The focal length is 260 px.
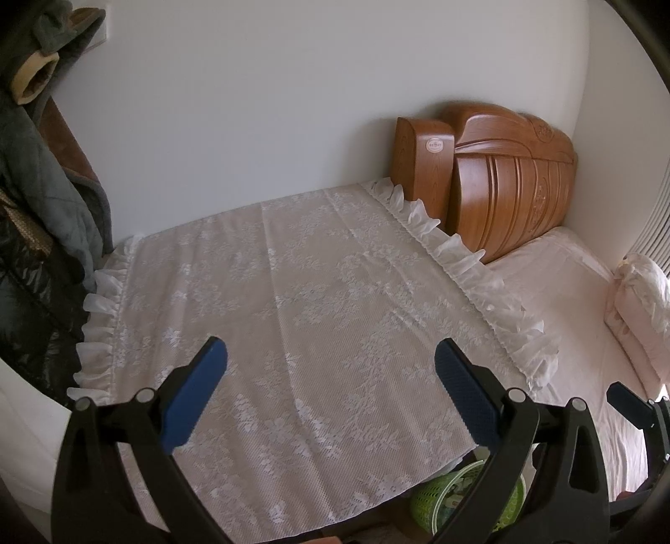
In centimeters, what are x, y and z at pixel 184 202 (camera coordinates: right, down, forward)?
(-31.6, -15.3, 48.2)

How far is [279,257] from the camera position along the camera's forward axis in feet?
1.45

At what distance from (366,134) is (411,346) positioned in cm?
48.5

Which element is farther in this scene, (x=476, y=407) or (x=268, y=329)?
(x=268, y=329)

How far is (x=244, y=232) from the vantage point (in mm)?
489

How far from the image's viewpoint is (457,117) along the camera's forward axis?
0.51 metres

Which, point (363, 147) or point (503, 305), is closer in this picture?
point (503, 305)

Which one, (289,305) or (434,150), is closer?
(289,305)

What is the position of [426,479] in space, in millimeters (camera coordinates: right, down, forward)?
(107, 230, 203)

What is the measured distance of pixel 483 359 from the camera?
11.79 inches

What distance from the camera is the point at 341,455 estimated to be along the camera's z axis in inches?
8.92

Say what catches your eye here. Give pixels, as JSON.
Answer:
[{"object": "lace-covered table", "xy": [293, 293]}]

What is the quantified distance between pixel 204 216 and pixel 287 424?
467 mm

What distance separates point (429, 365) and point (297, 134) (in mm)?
499

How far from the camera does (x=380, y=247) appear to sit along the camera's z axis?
0.47 meters

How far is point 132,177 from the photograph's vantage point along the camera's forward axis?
1.275ft

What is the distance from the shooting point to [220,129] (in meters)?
0.42

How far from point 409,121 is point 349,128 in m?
0.14
